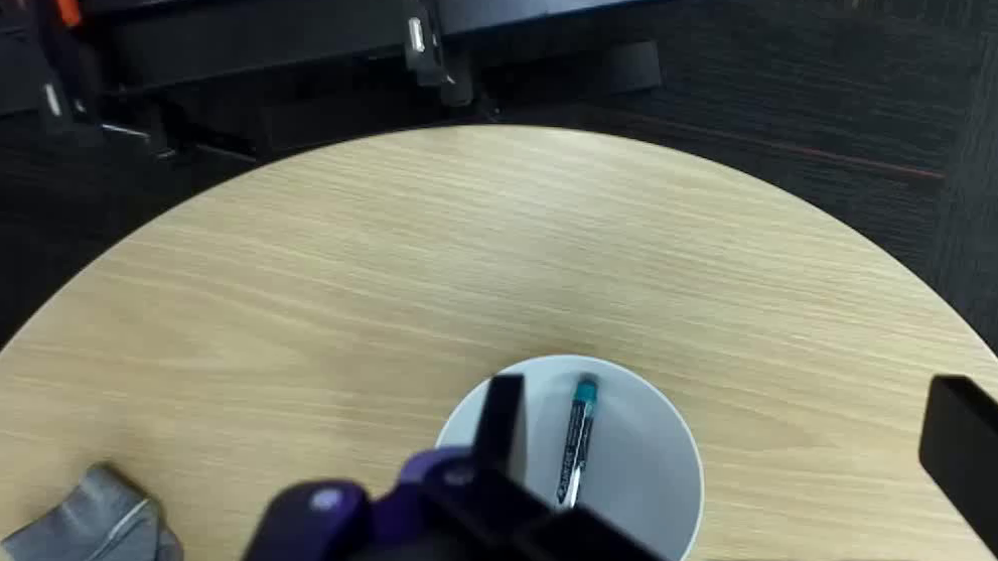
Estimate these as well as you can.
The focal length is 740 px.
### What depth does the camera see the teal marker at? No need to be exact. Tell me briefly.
Maybe 20 inches.

